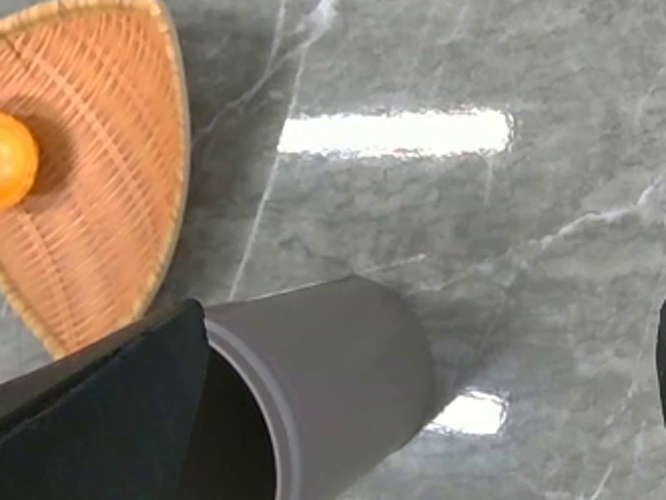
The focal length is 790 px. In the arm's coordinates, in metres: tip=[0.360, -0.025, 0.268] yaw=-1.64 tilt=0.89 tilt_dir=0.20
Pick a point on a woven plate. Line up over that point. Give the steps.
Woven plate: at (85, 67)
Going straight down, the gripper lands at: (616, 245)
Error right in the picture ≈ -0.312 m
Error up in the picture ≈ 0.104 m
Picture right, in the arm's axes = (cos(yaw), sin(yaw)) = (cos(-1.64), sin(-1.64)) = (-0.069, -0.998)
Picture up, in the arm's axes = (-sin(yaw), cos(yaw)) = (0.998, -0.069)
Move = error right × picture right + error up × picture up = -0.312 × (-0.069, -0.998) + 0.104 × (0.998, -0.069) = (0.125, 0.304) m
Target = tip + move = (0.360, -0.025) + (0.125, 0.304) = (0.485, 0.279) m
Distance to move = √(0.125² + 0.304²) = 0.329 m
Lined up before the move (within 0.02 m)? 0.329 ≥ 0.02, so no
